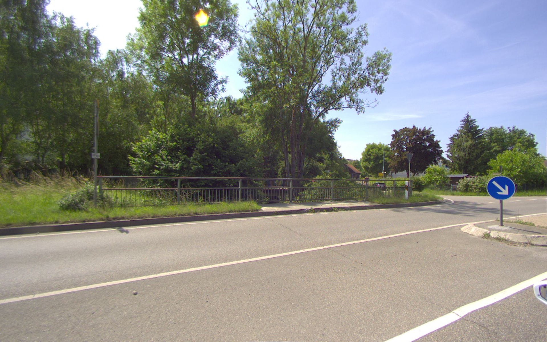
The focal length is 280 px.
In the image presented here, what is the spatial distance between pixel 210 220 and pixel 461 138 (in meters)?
68.0

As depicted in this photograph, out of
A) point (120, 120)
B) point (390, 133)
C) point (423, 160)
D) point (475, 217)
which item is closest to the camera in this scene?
point (475, 217)

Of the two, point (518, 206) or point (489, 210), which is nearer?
point (489, 210)

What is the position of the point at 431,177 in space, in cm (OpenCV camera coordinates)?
(2322, 58, 4175)

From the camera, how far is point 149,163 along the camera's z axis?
12.4 metres

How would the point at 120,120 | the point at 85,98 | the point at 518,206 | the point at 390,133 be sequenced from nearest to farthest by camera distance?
the point at 518,206 → the point at 85,98 → the point at 120,120 → the point at 390,133

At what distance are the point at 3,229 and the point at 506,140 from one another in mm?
96883

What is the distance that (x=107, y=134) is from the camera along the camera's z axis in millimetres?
19040

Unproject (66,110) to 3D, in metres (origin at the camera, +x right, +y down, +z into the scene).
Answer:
(-11.89, -3.42, 15.95)

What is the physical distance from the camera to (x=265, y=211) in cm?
952

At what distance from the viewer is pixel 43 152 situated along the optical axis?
17.1 m

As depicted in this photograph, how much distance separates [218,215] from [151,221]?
188 cm

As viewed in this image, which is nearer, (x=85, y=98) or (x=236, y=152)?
(x=236, y=152)

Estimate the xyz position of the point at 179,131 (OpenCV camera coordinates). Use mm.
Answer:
(-4278, -1756, 12443)

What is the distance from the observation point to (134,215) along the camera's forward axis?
7489 millimetres

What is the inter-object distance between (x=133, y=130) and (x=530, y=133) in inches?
3564

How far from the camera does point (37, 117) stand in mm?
15378

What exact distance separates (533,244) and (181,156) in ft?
38.2

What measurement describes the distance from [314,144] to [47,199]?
58.7 ft

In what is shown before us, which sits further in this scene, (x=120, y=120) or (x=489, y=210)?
(x=120, y=120)

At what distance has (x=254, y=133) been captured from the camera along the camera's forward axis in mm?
23004

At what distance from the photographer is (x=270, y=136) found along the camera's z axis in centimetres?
2478

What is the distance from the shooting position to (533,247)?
18.9 feet
